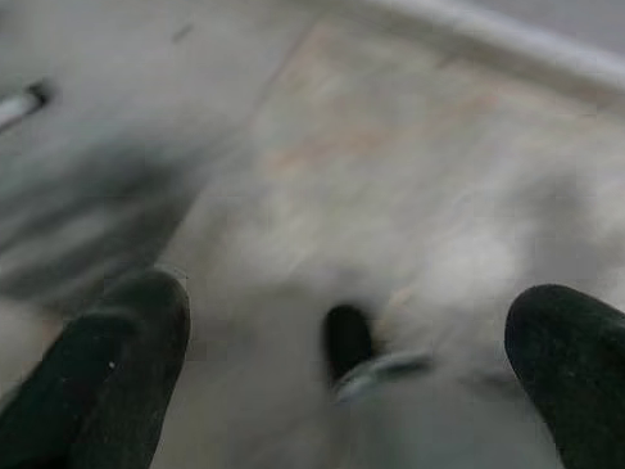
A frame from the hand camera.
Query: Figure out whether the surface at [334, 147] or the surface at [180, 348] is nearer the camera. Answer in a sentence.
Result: The surface at [180, 348] is closest.
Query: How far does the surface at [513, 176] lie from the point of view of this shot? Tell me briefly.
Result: Roughly 66.6 centimetres from the viewpoint.
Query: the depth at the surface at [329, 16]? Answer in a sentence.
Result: It's roughly 69.4 centimetres from the lens.
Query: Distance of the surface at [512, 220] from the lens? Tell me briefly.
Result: 66.0 centimetres.
